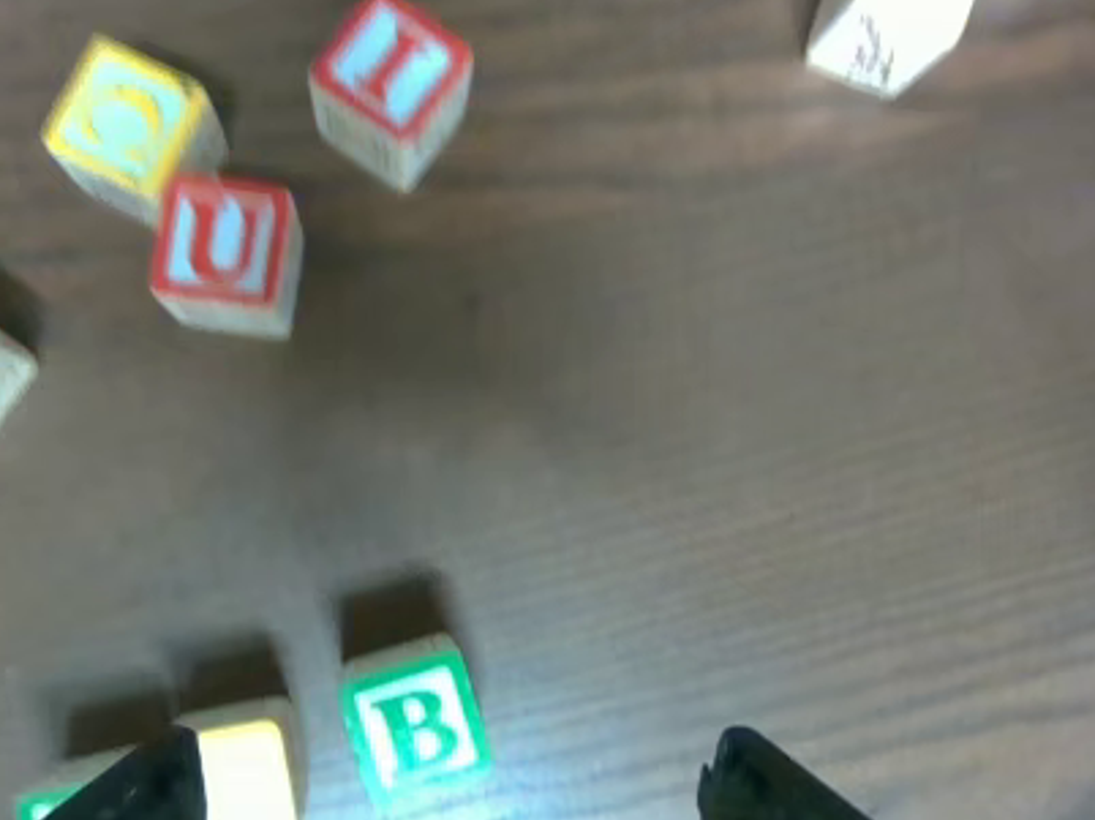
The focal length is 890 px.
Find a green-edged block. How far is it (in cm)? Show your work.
Pixel: (415, 723)
Opposite edges: (393, 652), (433, 785)
Apparent span = √((433 - 393)² + (785 - 652)²) = 139 px
Real span ≈ 3.2 cm
Depth = focal length × real span / apparent span = 890 × 3.2 / 139 = 20.5 cm
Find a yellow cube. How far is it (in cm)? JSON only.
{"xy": [134, 129], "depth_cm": 20.9}
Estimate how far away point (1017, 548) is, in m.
0.25
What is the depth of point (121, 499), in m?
0.23
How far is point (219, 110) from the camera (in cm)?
24.2
